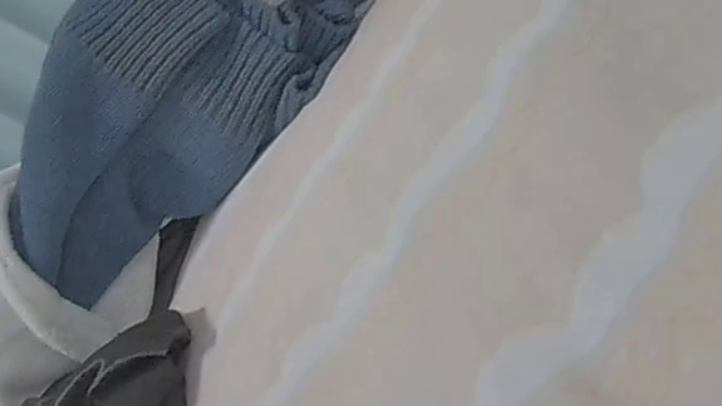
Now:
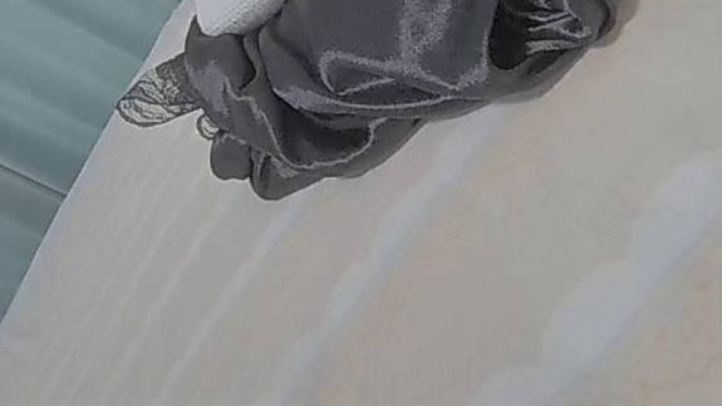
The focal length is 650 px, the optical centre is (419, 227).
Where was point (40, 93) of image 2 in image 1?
out of view
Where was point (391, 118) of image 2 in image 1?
out of view
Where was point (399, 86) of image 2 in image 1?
out of view
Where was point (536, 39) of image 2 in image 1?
out of view
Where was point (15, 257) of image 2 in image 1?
out of view
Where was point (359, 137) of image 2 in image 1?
out of view
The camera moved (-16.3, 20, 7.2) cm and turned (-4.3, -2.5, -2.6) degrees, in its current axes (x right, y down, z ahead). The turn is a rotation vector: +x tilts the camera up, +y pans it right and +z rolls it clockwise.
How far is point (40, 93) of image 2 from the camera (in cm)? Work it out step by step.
Match in image 1: out of view, so can't triangulate
Depth by eye ≈ 143.4 cm
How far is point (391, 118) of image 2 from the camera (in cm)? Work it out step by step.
Match in image 1: out of view, so can't triangulate
Depth by eye ≈ 20.5 cm
